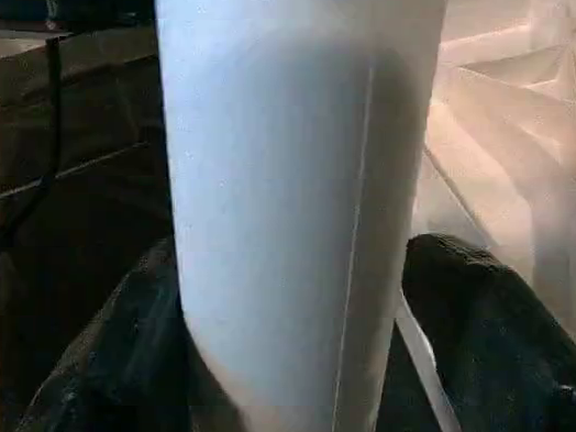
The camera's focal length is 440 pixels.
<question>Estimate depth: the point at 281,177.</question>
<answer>5.6 cm.</answer>
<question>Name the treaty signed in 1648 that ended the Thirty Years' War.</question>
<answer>The Peace of Westphalia ended the Thirty Years' War.</answer>
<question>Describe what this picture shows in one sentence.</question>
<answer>A large, pale, rounded upright object fills the middle of the view between two dark shapes at the lower edges, with a dark area on the left and bright, whitish surfaces on the right.</answer>
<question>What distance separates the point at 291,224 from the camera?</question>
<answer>5.9 cm.</answer>
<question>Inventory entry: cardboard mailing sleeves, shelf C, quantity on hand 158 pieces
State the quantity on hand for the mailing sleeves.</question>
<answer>158 pieces</answer>
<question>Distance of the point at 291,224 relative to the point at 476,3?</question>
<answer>50.9 cm.</answer>
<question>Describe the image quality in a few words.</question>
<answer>Soft and grainy, with strong contrast</answer>
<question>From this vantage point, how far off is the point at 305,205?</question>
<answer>5.8 cm.</answer>
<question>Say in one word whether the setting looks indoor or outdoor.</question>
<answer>Indoor</answer>
